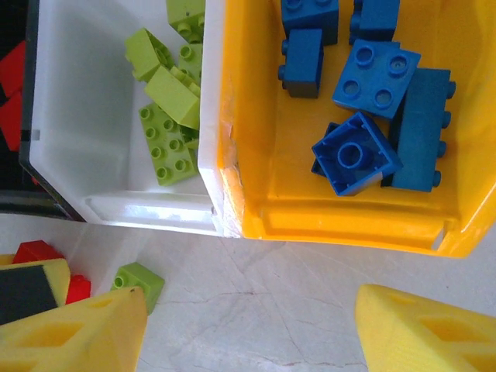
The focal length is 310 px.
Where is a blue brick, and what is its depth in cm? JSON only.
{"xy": [377, 73], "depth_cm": 14.8}
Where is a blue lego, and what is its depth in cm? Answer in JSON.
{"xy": [355, 155], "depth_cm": 16.5}
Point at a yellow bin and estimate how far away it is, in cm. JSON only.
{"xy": [269, 129], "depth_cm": 19.3}
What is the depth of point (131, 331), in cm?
8.3
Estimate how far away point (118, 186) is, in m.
0.240
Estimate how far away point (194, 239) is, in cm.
23.3
